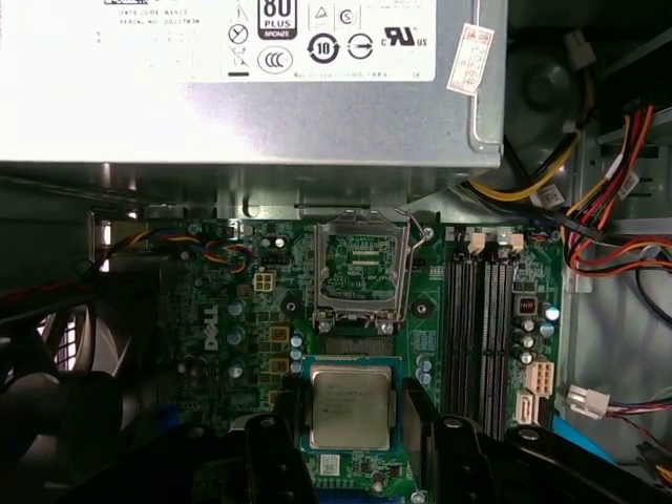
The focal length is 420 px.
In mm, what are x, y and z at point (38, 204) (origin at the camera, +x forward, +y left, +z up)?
(155, 111, 21)

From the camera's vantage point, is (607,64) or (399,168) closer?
(399,168)

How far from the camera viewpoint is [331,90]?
0.093 metres

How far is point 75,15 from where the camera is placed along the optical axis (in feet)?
0.304

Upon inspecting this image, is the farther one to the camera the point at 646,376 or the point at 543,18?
the point at 646,376

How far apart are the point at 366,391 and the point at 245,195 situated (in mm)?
99

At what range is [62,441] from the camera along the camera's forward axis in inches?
5.09

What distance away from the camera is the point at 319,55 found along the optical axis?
9.3 centimetres

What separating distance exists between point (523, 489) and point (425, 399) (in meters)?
0.044

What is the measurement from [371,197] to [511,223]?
0.102m

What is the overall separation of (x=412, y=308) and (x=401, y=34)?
0.169 metres

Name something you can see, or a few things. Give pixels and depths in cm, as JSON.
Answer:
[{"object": "green motherboard", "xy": [221, 314], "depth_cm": 24.0}, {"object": "open socket", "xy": [362, 272], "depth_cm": 23.7}, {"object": "grey power supply", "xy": [252, 117], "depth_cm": 9.4}, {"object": "cpu", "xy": [353, 408], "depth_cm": 15.4}]

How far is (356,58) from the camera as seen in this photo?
0.304ft

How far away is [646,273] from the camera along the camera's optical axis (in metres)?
0.251

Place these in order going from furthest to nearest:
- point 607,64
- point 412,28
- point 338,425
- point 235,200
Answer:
point 607,64 > point 235,200 > point 338,425 > point 412,28

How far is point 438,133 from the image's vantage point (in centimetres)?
9.4

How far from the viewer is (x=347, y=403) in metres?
0.154

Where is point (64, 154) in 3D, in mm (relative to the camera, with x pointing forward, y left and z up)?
(95, 62, 24)
